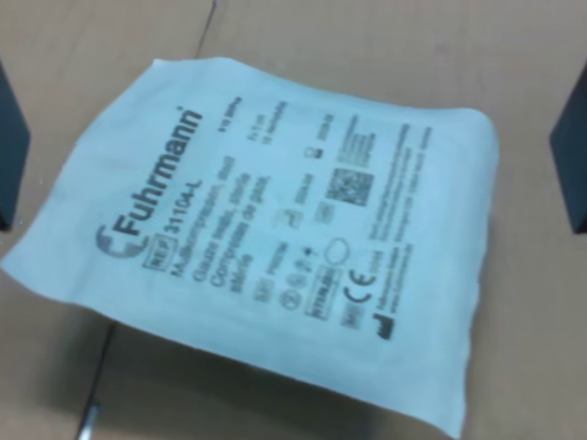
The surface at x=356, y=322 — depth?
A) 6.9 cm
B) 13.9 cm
B)
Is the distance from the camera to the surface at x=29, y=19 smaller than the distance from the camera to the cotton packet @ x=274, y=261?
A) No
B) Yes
A)
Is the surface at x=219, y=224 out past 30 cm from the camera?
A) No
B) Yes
A)
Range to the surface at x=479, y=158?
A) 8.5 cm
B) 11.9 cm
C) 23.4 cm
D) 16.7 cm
D)
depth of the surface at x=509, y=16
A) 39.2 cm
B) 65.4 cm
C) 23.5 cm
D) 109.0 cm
C)
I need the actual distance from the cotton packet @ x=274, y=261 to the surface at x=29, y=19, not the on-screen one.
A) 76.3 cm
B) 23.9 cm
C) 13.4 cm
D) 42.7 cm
C)
